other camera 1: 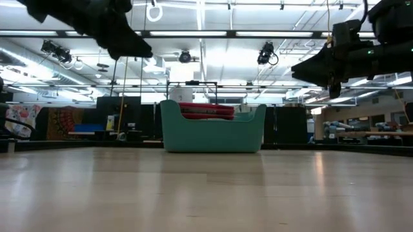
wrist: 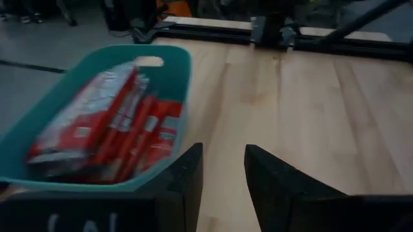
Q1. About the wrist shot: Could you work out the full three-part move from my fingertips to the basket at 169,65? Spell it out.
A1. Left eighty-four millimetres, up fifteen millimetres and forward three hundred five millimetres

